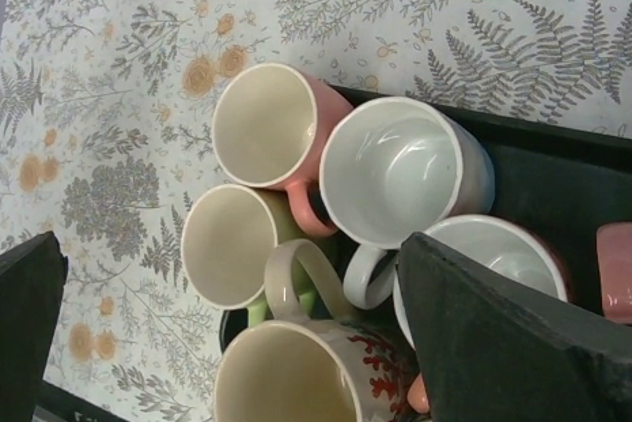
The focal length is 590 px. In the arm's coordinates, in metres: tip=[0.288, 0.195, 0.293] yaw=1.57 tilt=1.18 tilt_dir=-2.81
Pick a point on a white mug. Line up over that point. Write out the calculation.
White mug: at (405, 172)
Going straight down, the gripper lands at: (517, 265)
Gap right in the picture ~ -0.064 m
Gap up in the picture ~ 0.066 m
Picture right, in the arm's axes = (cos(yaw), sin(yaw)) = (cos(1.57), sin(1.57)) = (0.001, 1.000)
Picture up, in the arm's axes = (-sin(yaw), cos(yaw)) = (-1.000, 0.001)
Move = gap right * picture right + gap up * picture up = -0.064 * (0.001, 1.000) + 0.066 * (-1.000, 0.001) = (-0.066, -0.064) m
Target = tip + move = (0.288, 0.195) + (-0.066, -0.064) = (0.222, 0.131) m
Distance to move = sqrt((-0.066)**2 + (-0.064)**2) = 0.092 m
Lined up before the move (within 0.02 m)? 0.092 >= 0.02, so no
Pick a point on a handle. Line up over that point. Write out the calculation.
Handle: at (364, 289)
Going straight down, the gripper lands at: (517, 265)
Gap right in the picture ~ -0.067 m
Gap up in the picture ~ -0.013 m
Picture right, in the arm's axes = (cos(yaw), sin(yaw)) = (cos(1.57), sin(1.57)) = (0.001, 1.000)
Picture up, in the arm's axes = (-sin(yaw), cos(yaw)) = (-1.000, 0.001)
Move = gap right * picture right + gap up * picture up = -0.067 * (0.001, 1.000) + (-0.013) * (-1.000, 0.001) = (0.013, -0.067) m
Target = tip + move = (0.288, 0.195) + (0.013, -0.067) = (0.301, 0.128) m
Distance to move = sqrt(0.013**2 + (-0.067)**2) = 0.068 m
Lined up before the move (within 0.02 m)? 0.068 >= 0.02, so no
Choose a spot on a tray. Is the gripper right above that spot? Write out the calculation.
Tray: at (581, 180)
Going straight down, the gripper lands at: (517, 265)
Gap right in the picture ~ 0.041 m
Gap up in the picture ~ 0.050 m
Picture right, in the arm's axes = (cos(yaw), sin(yaw)) = (cos(1.57), sin(1.57)) = (0.001, 1.000)
Picture up, in the arm's axes = (-sin(yaw), cos(yaw)) = (-1.000, 0.001)
Move = gap right * picture right + gap up * picture up = 0.041 * (0.001, 1.000) + 0.050 * (-1.000, 0.001) = (-0.050, 0.041) m
Target = tip + move = (0.288, 0.195) + (-0.050, 0.041) = (0.238, 0.236) m
Distance to move = sqrt((-0.050)**2 + 0.041**2) = 0.065 m
Lined up (within 0.02 m)? 0.065 >= 0.02, so no
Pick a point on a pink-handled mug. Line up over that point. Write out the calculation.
Pink-handled mug: at (280, 110)
Going straight down, the gripper lands at: (517, 265)
Gap right in the picture ~ -0.138 m
Gap up in the picture ~ 0.114 m
Picture right, in the arm's axes = (cos(yaw), sin(yaw)) = (cos(1.57), sin(1.57)) = (0.001, 1.000)
Picture up, in the arm's axes = (-sin(yaw), cos(yaw)) = (-1.000, 0.001)
Move = gap right * picture right + gap up * picture up = -0.138 * (0.001, 1.000) + 0.114 * (-1.000, 0.001) = (-0.114, -0.138) m
Target = tip + move = (0.288, 0.195) + (-0.114, -0.138) = (0.174, 0.057) m
Distance to move = sqrt((-0.114)**2 + (-0.138)**2) = 0.179 m
Lined up before the move (within 0.02 m)? 0.179 >= 0.02, so no
